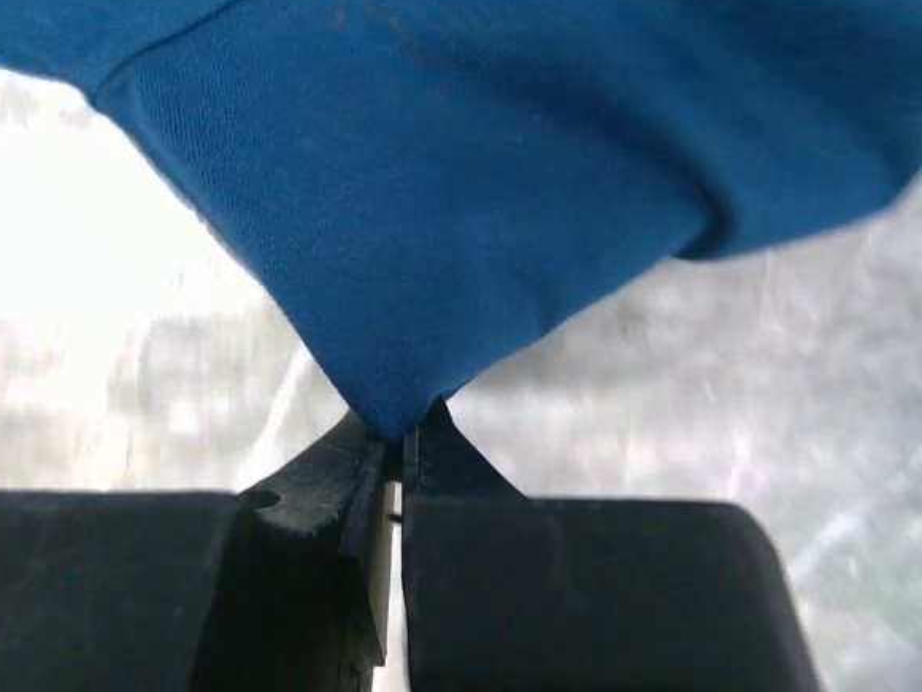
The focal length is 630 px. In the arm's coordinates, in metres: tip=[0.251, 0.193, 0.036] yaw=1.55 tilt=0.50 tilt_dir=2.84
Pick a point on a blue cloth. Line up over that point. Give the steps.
Blue cloth: pixel (448, 135)
Going straight down, the gripper lands at: (394, 336)
Error right in the picture ~ 0.014 m
Error up in the picture ~ 0.054 m
Picture right, in the arm's axes = (cos(yaw), sin(yaw)) = (cos(1.55), sin(1.55)) = (0.021, 1.000)
Picture up, in the arm's axes = (-sin(yaw), cos(yaw)) = (-1.000, 0.021)
Move = error right * picture right + error up * picture up = 0.014 * (0.021, 1.000) + 0.054 * (-1.000, 0.021) = (-0.054, 0.015) m
Goal = tip + move = (0.251, 0.193) + (-0.054, 0.015) = (0.197, 0.208) m
Length of the move = sqrt((-0.054)**2 + 0.015**2) = 0.056 m
Lined up to begin with (within 0.02 m)? 0.056 >= 0.02, so no
